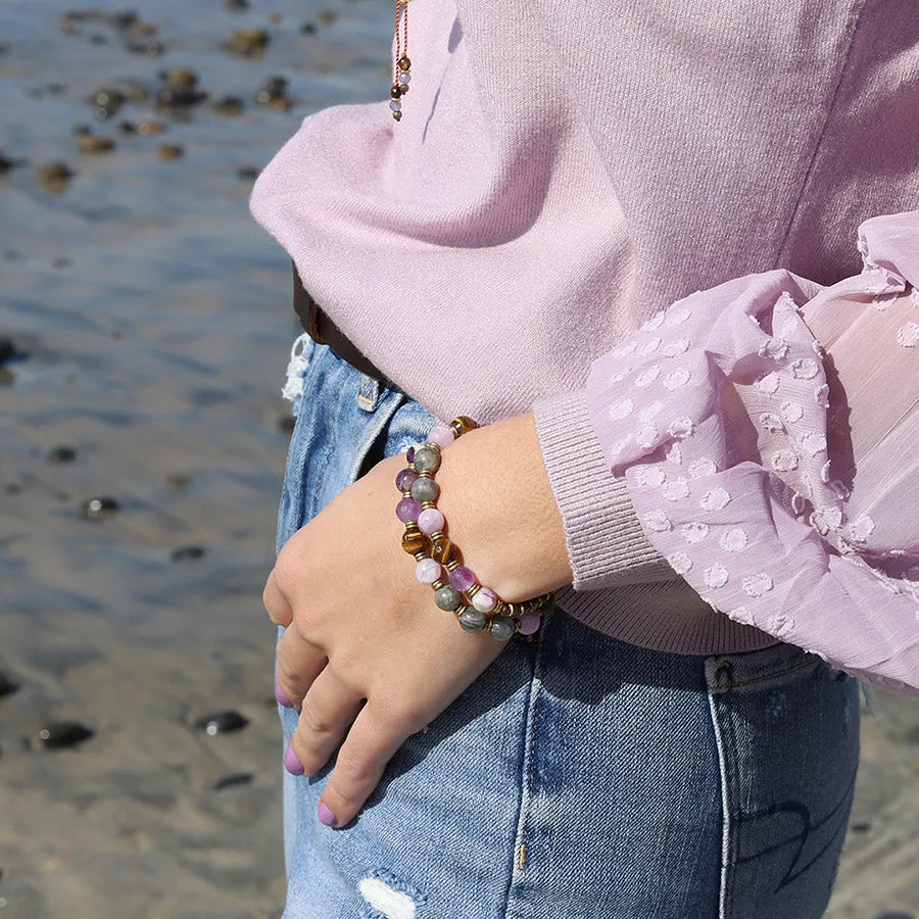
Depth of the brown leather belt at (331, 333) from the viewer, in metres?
In camera coordinates, the brown leather belt at (331, 333) has a depth of 0.801 metres.
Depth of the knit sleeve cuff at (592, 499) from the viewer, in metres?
In camera coordinates, the knit sleeve cuff at (592, 499) has a depth of 0.688 metres.
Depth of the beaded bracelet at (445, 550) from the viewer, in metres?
In camera coordinates, the beaded bracelet at (445, 550) has a depth of 0.703 metres.
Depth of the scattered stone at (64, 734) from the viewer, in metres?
In camera coordinates, the scattered stone at (64, 734) has a depth of 1.718 metres.
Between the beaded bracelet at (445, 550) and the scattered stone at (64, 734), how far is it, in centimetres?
A straight line from the scattered stone at (64, 734) to the beaded bracelet at (445, 550) would be 108.2 centimetres long.
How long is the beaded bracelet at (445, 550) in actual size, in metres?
The object referred to as the beaded bracelet at (445, 550) is roughly 0.071 metres long.
